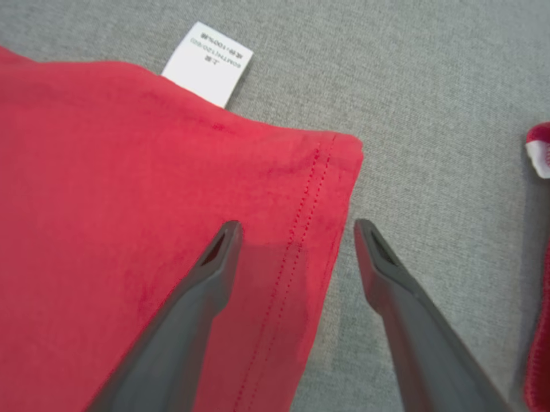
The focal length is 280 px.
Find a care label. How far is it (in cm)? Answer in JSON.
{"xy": [208, 60], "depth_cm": 11.4}
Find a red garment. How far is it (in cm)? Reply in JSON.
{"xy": [91, 170], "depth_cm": 10.3}
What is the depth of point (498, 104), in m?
0.151
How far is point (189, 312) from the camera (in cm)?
6.9
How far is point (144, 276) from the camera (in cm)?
10.4
